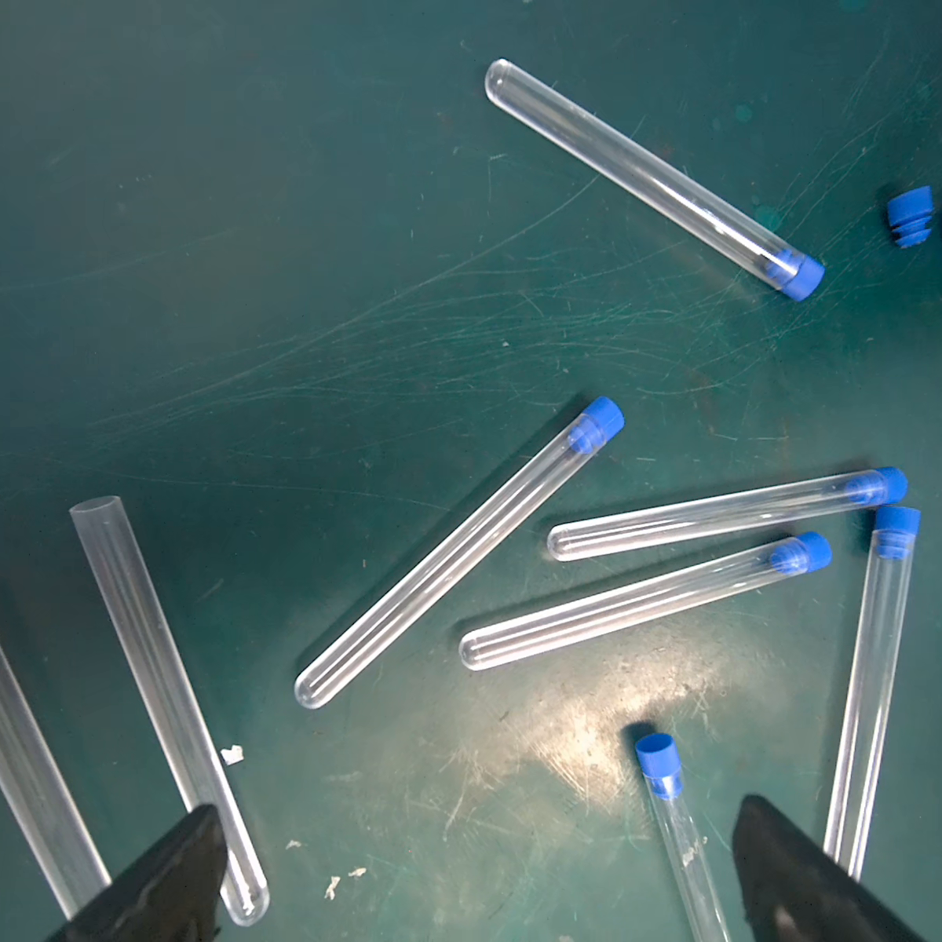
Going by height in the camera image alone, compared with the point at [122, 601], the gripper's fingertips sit lower.
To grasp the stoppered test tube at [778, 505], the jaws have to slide right.
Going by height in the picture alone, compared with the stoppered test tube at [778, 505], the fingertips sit lower.
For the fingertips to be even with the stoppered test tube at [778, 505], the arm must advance 13.9 centimetres.
